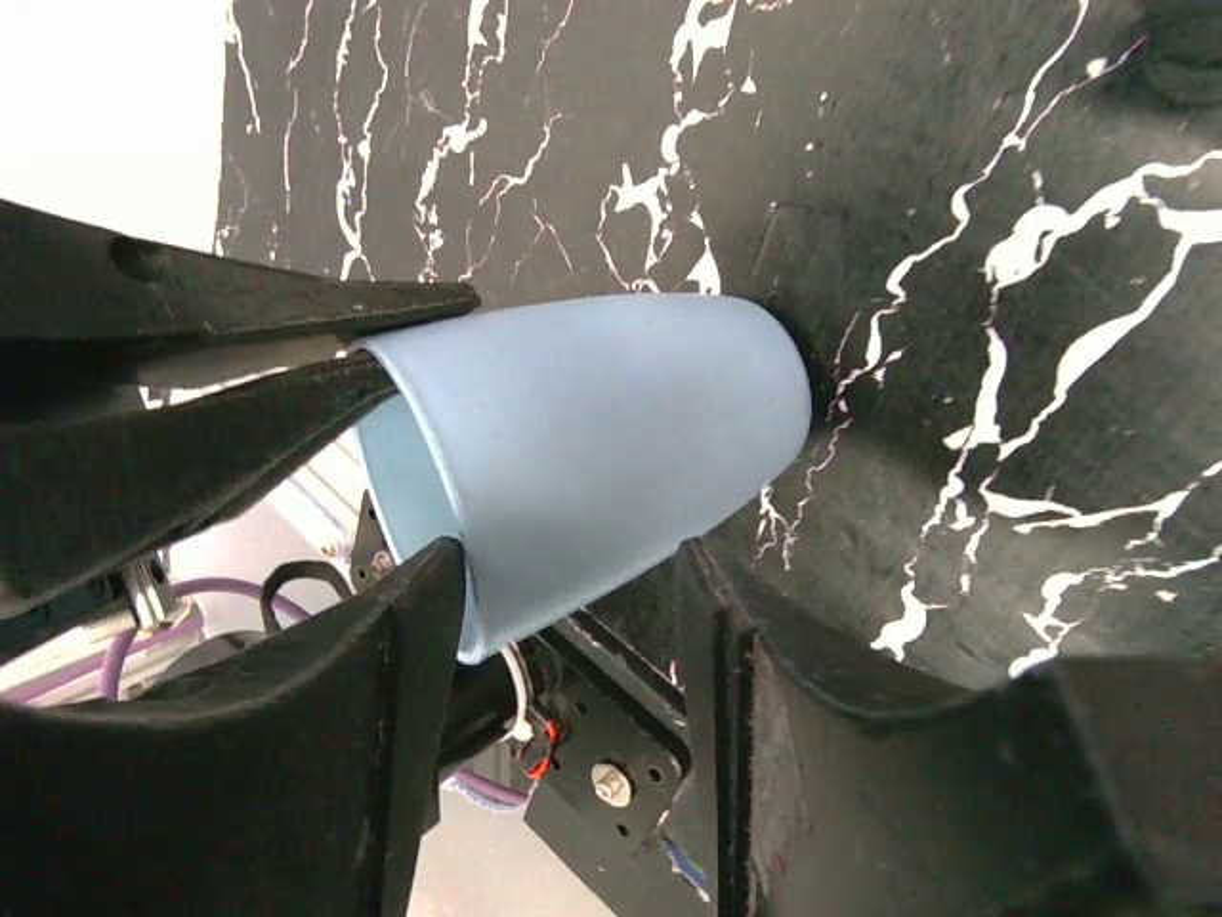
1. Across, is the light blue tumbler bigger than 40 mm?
Yes
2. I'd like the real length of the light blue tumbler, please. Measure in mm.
119 mm
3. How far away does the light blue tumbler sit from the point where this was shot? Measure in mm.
154 mm
